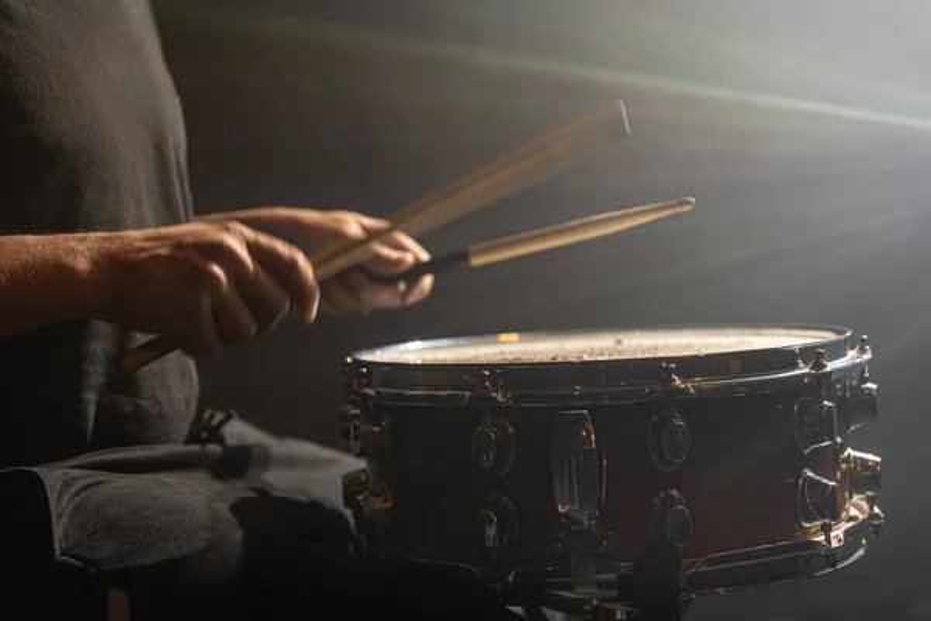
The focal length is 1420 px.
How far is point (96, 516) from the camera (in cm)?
97.5
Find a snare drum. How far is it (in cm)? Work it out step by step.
Pixel: (619, 452)
Edges: (349, 443), (875, 457)
Span in pixels = √((875 − 349)² + (457 − 443)²) = 526 px
Physical span ≈ 37.2 cm
Depth = focal length × physical span ÷ span in pixels = 1420 × 37.2 ÷ 526 = 100.4 cm
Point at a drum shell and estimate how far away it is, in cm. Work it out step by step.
Pixel: (709, 477)
Edges: (388, 486), (840, 454)
Span in pixels = √((840 − 388)² + (486 − 454)²) = 453 px
Physical span ≈ 32.0 cm
Depth = focal length × physical span ÷ span in pixels = 1420 × 32.0 ÷ 453 = 100.3 cm
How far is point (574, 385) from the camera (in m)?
0.987
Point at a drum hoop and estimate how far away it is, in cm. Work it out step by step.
Pixel: (602, 371)
Edges: (346, 385), (868, 357)
Span in pixels = √((868 − 346)² + (385 − 357)²) = 523 px
Physical span ≈ 36.7 cm
Depth = focal length × physical span ÷ span in pixels = 1420 × 36.7 ÷ 523 = 99.6 cm
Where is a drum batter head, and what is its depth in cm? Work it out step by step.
Pixel: (598, 359)
Edges: (346, 368), (849, 350)
Span in pixels = √((849 − 346)² + (368 − 350)²) = 503 px
Physical span ≈ 36.7 cm
Depth = focal length × physical span ÷ span in pixels = 1420 × 36.7 ÷ 503 = 103.6 cm
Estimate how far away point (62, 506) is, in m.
0.955
